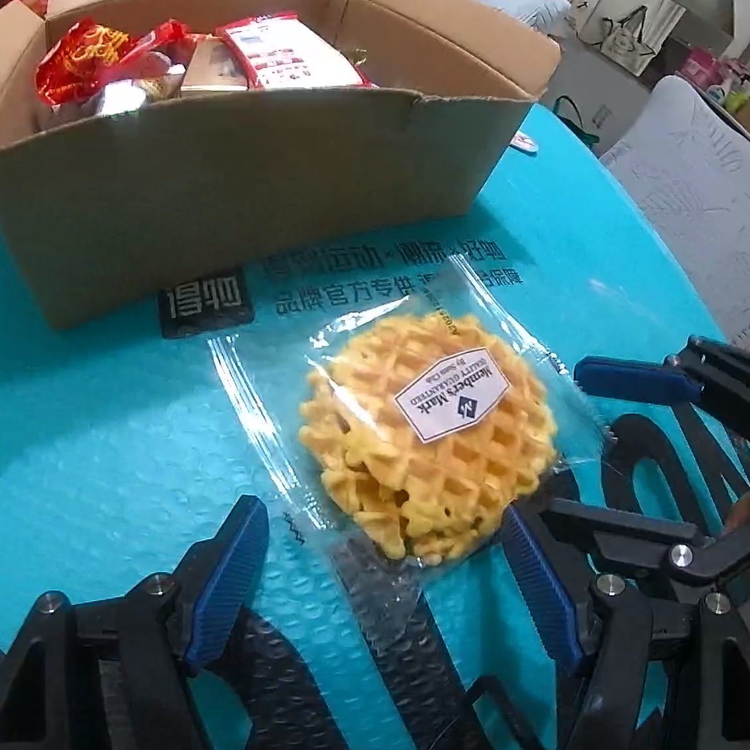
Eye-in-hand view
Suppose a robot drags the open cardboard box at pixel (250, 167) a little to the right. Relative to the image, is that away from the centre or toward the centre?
toward the centre
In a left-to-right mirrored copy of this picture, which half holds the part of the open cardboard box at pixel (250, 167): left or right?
right
